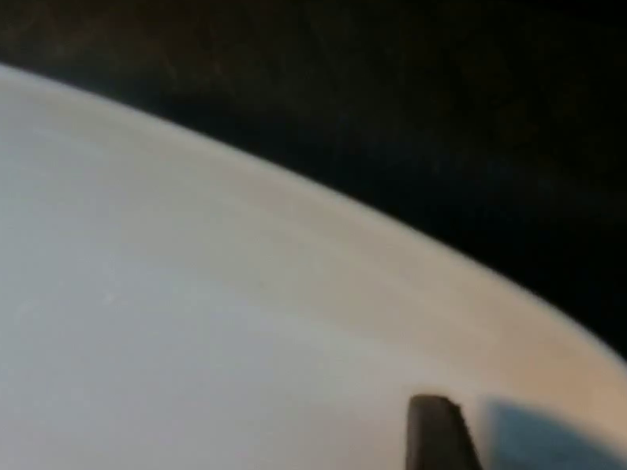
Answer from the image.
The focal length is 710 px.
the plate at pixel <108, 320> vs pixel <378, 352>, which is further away The plate at pixel <108, 320>.
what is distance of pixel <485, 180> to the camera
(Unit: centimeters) 12.0cm.
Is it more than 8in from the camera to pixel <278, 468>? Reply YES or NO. NO.
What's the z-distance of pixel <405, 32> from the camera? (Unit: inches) 4.8in.
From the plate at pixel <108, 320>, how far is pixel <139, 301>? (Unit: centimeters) 1.0cm.
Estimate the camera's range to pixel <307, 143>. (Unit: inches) 5.1in.
